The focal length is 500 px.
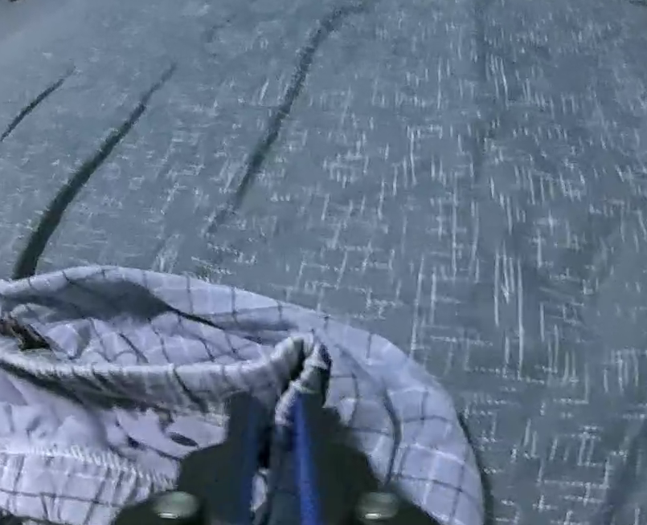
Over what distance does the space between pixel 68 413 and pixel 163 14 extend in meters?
0.43

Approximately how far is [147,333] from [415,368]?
0.311ft

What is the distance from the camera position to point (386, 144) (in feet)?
0.76

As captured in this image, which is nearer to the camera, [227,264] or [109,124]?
[227,264]

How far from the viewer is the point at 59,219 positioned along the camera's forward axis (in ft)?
0.81

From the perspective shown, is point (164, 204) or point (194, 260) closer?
point (194, 260)

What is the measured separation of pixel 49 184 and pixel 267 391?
225mm

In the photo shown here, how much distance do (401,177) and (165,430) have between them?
14.2cm

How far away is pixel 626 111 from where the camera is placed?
0.22 m

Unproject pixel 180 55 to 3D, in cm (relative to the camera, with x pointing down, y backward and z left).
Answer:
(-16.4, -35.2, 10.9)

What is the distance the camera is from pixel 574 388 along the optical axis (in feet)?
0.47

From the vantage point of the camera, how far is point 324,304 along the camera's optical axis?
0.18m

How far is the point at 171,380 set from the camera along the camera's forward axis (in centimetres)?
13.7

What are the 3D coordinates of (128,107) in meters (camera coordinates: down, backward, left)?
(-0.109, -0.311, 0.133)

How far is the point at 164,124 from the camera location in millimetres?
285

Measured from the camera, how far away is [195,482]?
85 millimetres

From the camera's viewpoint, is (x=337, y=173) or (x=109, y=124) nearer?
(x=337, y=173)

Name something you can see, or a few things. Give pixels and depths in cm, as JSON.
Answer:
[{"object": "crumpled pale-blue checked cotton shorts", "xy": [131, 384], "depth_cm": 14.1}]
